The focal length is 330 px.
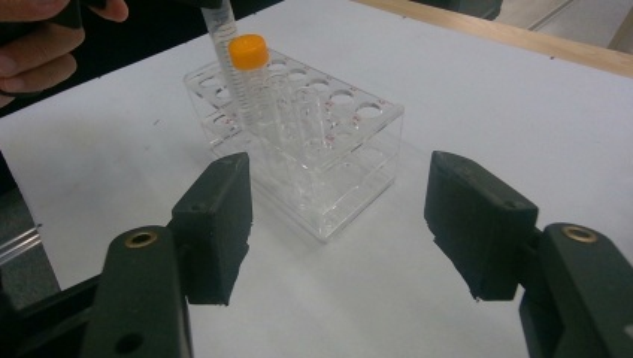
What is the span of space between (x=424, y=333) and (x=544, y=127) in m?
0.222

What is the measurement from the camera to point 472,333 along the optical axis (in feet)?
0.593

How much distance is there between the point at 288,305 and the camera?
200 millimetres

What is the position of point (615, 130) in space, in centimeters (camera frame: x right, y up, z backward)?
(25.9, 4.2, -27.8)

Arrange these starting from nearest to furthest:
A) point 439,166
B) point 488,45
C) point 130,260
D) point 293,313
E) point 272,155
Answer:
point 130,260, point 439,166, point 293,313, point 272,155, point 488,45

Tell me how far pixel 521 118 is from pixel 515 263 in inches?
11.04

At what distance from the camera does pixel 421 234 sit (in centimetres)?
22.6

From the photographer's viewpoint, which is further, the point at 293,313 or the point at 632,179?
the point at 632,179

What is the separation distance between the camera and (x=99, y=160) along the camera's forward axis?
30.8cm

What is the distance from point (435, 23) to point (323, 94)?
1.170ft

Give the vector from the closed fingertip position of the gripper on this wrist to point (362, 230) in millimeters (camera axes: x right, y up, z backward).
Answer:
(24, -30, -120)

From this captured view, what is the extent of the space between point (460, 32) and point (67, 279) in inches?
20.91

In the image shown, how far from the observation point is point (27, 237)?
1.161 meters

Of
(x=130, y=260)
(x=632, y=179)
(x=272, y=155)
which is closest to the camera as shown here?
(x=130, y=260)

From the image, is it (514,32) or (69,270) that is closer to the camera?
(69,270)

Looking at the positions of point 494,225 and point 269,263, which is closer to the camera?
point 494,225

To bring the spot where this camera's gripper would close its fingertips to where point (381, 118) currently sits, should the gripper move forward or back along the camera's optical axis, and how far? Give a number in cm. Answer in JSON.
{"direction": "forward", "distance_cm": 9.0}

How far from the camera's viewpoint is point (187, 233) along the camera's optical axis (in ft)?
0.237

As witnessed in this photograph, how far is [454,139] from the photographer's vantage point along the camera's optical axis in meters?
0.287

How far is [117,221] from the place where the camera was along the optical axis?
0.840 feet

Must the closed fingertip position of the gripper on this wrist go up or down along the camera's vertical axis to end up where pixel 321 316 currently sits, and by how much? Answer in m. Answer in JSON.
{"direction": "down", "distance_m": 0.076}

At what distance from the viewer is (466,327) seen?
0.183 meters

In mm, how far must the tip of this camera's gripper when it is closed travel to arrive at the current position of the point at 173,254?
61

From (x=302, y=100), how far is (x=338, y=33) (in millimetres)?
269

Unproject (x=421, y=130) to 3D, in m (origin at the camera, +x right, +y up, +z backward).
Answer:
(0.097, 0.045, -0.299)

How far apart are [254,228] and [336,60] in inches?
9.91

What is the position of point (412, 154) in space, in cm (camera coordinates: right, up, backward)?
(8.3, 2.1, -28.0)
